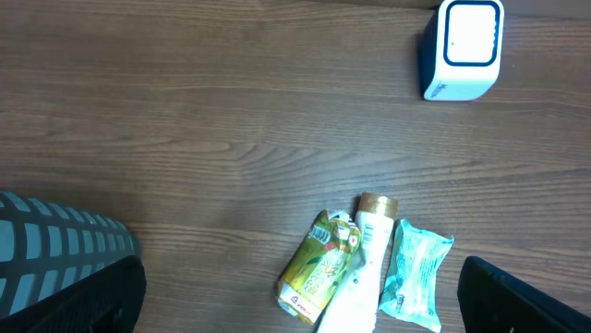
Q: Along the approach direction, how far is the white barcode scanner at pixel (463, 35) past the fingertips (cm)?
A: 36.5 cm
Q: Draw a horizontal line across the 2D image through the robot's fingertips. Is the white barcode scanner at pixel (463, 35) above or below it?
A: above
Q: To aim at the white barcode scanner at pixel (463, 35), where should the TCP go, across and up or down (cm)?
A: 22.2 cm to the right, then 5.6 cm up
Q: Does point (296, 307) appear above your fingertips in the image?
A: no
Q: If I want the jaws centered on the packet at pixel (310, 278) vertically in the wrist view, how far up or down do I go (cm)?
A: 20.6 cm down
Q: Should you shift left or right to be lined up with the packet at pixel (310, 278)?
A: right
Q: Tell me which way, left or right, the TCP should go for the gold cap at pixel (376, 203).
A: right
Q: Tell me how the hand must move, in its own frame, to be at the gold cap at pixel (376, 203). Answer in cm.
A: 9.9 cm to the right, then 13.5 cm down, then 24.8 cm forward
